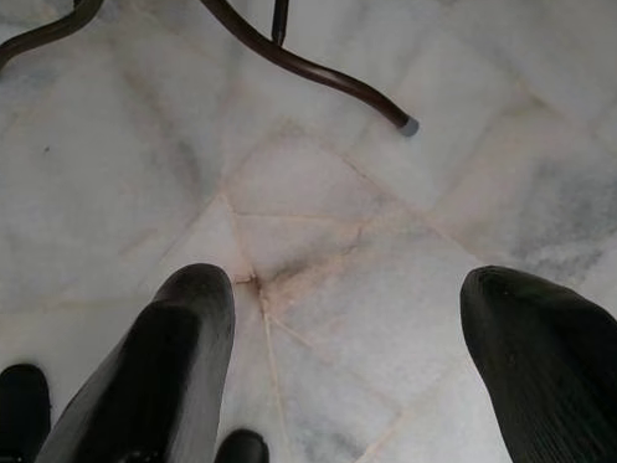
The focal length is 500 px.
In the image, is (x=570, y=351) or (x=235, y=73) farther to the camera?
(x=235, y=73)

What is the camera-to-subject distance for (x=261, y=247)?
0.701 m

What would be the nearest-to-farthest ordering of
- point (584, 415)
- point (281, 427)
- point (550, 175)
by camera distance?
point (584, 415) → point (281, 427) → point (550, 175)

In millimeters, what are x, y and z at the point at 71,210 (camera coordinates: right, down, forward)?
(-341, -30, 700)

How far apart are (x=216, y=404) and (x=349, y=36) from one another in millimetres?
776

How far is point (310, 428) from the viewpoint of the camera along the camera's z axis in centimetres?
64.9

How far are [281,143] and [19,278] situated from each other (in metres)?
0.418

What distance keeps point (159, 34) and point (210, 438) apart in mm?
800

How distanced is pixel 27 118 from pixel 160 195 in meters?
0.241

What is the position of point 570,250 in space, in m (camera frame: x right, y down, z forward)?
(0.366, 0.027, 0.723)

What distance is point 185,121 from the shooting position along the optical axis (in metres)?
0.738

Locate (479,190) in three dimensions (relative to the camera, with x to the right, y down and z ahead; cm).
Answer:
(24.4, -5.7, 73.6)

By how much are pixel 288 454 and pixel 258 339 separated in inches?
6.05

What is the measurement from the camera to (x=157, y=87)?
75.0 centimetres

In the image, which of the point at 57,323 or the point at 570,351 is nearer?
the point at 570,351

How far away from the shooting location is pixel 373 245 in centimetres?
70.9

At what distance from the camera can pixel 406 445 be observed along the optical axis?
65.1cm

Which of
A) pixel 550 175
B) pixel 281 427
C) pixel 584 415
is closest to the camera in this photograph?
pixel 584 415

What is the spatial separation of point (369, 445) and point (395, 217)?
0.309m

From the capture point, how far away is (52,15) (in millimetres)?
784

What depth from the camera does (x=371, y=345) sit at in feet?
2.222

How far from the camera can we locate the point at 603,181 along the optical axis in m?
0.754

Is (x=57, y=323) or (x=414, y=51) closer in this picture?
(x=57, y=323)
